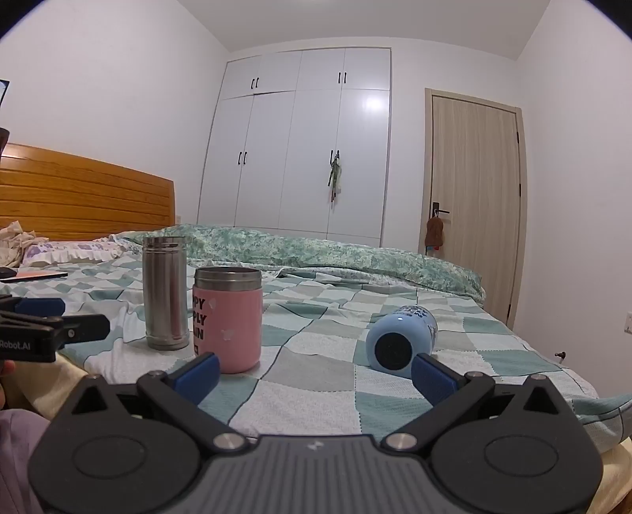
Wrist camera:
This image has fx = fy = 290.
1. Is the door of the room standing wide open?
No, it's closed.
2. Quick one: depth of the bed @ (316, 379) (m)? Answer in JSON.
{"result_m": 0.312}
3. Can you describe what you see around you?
I'm in a bedroom, looking across a bed with a checked cover and a wooden headboard. A few drink containers are on the bed, and part of another gripper shows at the left. Behind the bed are a tall white wardrobe and a closed wooden door.
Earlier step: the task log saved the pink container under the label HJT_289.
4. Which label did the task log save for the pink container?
The pink container was saved under the label HJT_289.
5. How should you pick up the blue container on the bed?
Grip it gently around its sides and keep it steady, since it is lying over and could roll.
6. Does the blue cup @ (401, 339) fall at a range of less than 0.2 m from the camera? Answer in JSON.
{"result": false}
